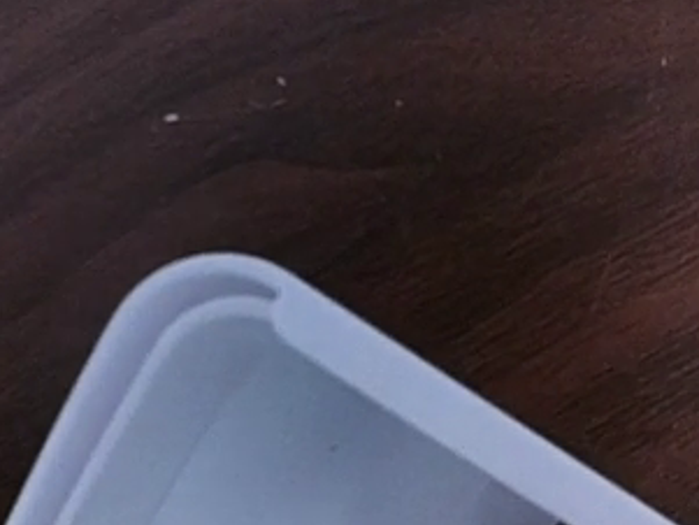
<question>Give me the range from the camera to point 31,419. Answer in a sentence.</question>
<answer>From the lens, point 31,419 is about 11.5 cm away.</answer>
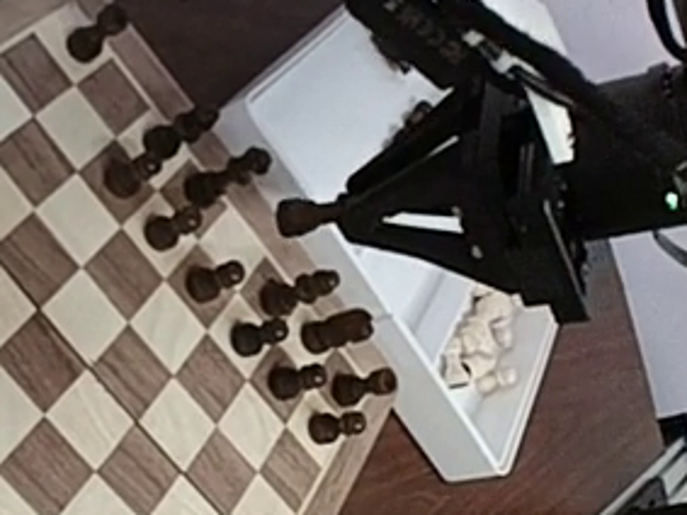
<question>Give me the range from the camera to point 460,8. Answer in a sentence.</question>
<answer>From the lens, point 460,8 is about 24.3 cm away.</answer>
